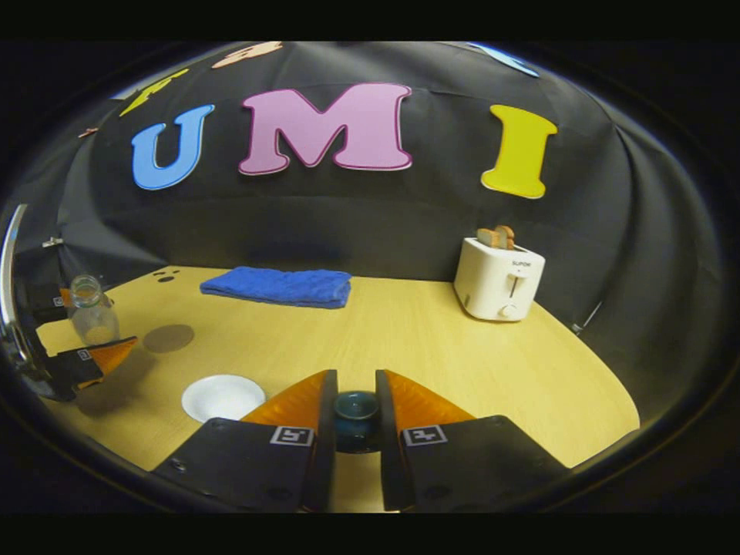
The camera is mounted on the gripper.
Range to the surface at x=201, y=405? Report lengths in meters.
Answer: 0.157
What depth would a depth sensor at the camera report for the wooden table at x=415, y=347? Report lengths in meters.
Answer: 0.354
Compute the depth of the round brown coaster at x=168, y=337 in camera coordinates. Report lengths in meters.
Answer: 0.296
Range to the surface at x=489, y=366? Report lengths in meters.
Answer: 0.302
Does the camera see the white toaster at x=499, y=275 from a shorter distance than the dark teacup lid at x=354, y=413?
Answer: Nope
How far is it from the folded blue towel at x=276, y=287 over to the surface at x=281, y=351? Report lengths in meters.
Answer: 0.216
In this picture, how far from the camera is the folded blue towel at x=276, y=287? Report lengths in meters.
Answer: 0.499
